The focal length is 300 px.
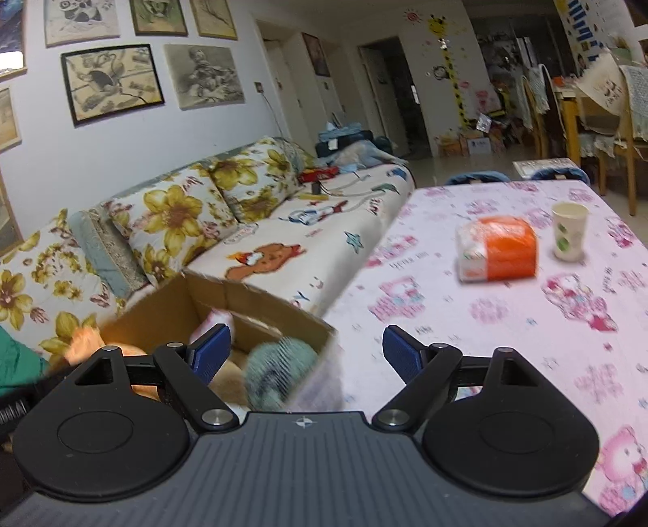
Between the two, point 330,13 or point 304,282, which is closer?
point 304,282

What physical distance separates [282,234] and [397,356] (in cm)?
85.6

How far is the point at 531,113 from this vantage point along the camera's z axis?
56.84 inches

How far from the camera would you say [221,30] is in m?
1.397

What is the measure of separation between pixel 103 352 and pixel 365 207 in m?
1.000

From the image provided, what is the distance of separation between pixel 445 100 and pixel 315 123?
159.5cm

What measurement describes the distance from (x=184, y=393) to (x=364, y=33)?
379.9cm

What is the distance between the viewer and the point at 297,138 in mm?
2270

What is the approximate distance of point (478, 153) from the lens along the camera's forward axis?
2.700m

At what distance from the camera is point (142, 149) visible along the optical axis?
1067mm

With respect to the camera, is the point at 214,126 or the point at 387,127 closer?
the point at 214,126

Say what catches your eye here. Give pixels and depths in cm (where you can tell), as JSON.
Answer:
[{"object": "orange-white tissue pack", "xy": [498, 253], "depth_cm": 26.8}, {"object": "sofa", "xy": [292, 227], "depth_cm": 99.4}, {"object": "pink printed tablecloth", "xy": [466, 308], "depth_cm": 28.2}, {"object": "paper cup", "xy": [569, 235]}]

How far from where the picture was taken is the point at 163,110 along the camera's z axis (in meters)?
1.138

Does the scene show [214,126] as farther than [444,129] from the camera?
No

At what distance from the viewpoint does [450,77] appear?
8.400ft

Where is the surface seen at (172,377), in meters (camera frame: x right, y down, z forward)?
(-0.037, 0.032, 0.070)

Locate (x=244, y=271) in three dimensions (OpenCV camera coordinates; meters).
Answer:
(-0.173, 0.028, 0.764)

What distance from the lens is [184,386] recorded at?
0.220 ft
